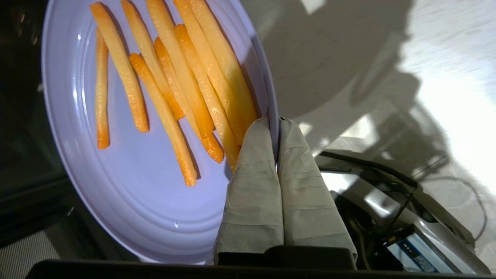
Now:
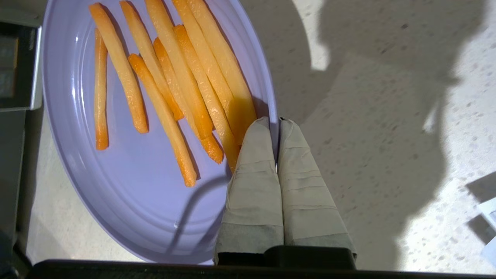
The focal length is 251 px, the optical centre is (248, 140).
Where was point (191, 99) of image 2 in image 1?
moved
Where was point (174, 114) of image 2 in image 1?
moved
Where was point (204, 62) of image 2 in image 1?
moved
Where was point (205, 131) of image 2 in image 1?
moved
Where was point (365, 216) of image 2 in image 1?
out of view
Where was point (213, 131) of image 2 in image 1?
moved
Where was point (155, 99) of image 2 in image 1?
moved
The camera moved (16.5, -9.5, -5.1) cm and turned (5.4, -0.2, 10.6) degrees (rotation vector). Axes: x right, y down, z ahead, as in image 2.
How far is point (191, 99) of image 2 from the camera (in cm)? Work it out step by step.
Same point in image 1: it moved, so can't triangulate
Estimated depth ≈ 15.4 cm
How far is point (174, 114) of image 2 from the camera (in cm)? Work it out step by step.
Same point in image 1: it moved, so can't triangulate
Estimated depth ≈ 16.8 cm
